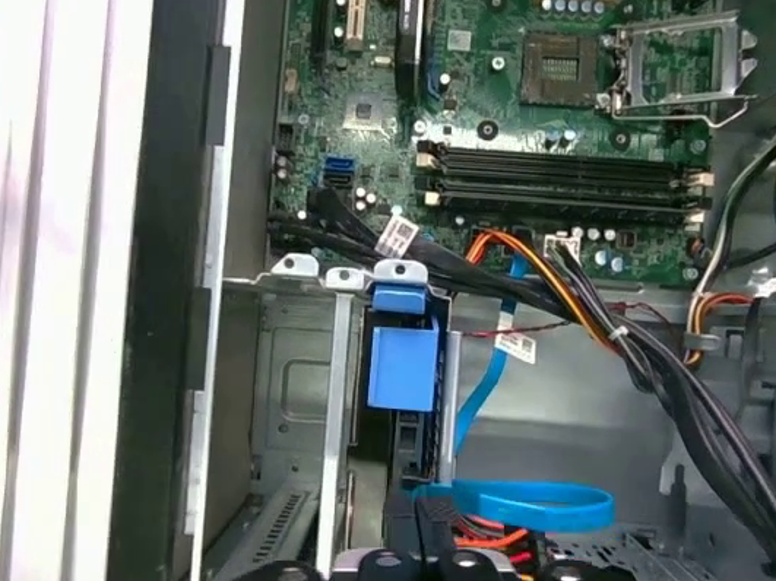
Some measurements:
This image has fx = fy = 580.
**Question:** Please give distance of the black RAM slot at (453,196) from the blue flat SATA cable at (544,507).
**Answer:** It's about 17.2 cm.

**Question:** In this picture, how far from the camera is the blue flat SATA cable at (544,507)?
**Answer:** Its depth is about 18.3 cm.

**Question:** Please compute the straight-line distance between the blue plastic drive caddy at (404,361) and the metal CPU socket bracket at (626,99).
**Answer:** Somewhere around 23.0 cm.

